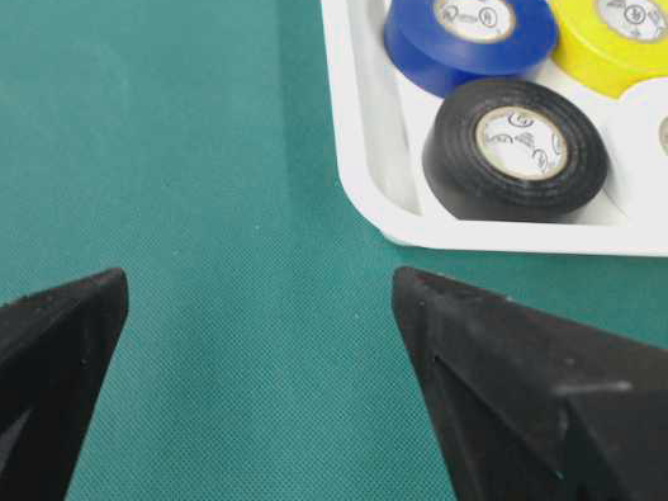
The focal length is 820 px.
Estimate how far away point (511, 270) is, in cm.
32.0
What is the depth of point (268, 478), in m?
0.27
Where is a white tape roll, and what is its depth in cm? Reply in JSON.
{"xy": [635, 132], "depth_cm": 32.9}
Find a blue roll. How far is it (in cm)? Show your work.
Position in the image: (467, 22)
Opposite edges: (386, 41), (546, 5)
Size in pixels = sqrt((546 - 386)^2 + (41 - 5)^2) = 164 px
True size ≈ 7.5 cm
Distance = focal length * true size / size in pixels = 820 * 7.5 / 164 = 37.5 cm
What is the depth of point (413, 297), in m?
0.14
